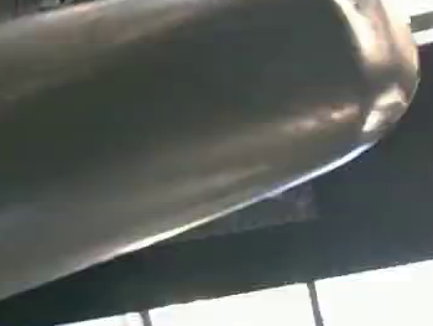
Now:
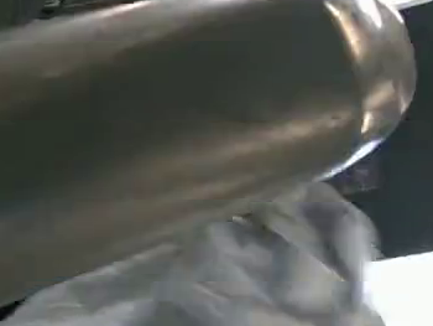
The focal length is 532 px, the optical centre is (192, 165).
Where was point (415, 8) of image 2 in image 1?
hidden
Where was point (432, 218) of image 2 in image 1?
[362, 242]
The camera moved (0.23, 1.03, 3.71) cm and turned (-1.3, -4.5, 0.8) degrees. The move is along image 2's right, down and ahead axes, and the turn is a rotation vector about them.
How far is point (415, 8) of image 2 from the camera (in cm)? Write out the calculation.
Same point in image 1: hidden, so can't triangulate
Estimated depth ≈ 28.4 cm
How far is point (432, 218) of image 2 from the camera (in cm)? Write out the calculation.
Same point in image 1: (362, 242)
Lens distortion: small
With the camera's turn undone = (362, 242) rotated by (1.3, 4.5, -0.8) degrees = (410, 229)
Disparity in x = 410 - 432 = -22 px
Pixels from centre = 410 - 192 = 218 px
Depth = (focal length × move right - pixels from centre × move ahead) / disparity = (532 × 0.23 - 218 × 3.71) / (-22) = (122.36 - 808.78) / (-22) = -686.42 / (-22) = 31.2 cm
